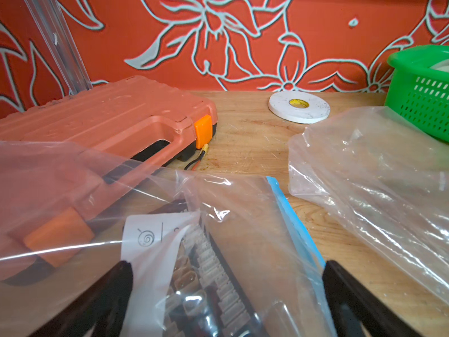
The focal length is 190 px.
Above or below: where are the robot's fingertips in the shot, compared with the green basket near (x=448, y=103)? Below
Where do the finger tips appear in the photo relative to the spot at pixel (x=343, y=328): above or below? Above
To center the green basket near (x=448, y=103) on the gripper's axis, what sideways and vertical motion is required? 33.9cm right / 3.3cm up
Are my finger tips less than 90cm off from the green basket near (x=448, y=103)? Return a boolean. True
